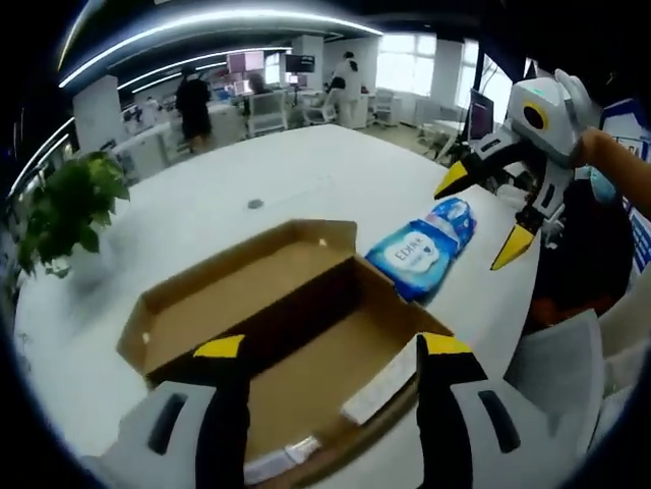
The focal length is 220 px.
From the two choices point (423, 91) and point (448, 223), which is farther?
point (423, 91)

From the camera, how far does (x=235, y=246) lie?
0.316m

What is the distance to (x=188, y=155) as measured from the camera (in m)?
2.287

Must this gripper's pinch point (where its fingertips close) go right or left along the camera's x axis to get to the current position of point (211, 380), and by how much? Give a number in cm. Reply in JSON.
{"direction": "left", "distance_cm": 4.2}

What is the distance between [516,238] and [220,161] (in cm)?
87.0

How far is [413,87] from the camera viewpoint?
3.696m

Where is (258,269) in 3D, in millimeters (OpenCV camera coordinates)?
(-114, 41, 316)

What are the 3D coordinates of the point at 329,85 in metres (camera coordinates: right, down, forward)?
(-0.062, -2.327, 2.565)

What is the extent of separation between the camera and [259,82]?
1.878 m

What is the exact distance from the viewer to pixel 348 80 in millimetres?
2702

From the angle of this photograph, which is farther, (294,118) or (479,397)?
(294,118)

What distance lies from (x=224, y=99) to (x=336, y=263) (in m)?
5.488

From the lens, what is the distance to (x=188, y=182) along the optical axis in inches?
22.91

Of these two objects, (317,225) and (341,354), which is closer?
(341,354)

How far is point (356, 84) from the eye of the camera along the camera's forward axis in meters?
2.801

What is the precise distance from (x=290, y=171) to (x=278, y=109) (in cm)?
223.2

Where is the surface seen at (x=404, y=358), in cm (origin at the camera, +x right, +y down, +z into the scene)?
(7.2, 11.8, 18.8)

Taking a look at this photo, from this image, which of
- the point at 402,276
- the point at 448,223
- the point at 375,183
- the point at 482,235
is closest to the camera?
the point at 402,276

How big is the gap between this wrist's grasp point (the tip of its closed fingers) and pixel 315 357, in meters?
0.152

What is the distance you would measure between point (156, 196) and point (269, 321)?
0.664 meters

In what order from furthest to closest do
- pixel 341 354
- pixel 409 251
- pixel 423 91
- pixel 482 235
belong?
pixel 423 91 → pixel 482 235 → pixel 409 251 → pixel 341 354

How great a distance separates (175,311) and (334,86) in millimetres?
3411

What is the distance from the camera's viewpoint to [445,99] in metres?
3.352

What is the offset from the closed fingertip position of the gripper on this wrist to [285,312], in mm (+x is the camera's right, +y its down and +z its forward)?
(-50, 26, 99)

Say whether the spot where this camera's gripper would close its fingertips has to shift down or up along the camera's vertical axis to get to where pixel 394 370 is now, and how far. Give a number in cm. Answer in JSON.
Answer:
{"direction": "down", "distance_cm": 7.5}

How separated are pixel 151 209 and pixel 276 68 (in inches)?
185.67

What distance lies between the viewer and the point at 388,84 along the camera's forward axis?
4.064 m
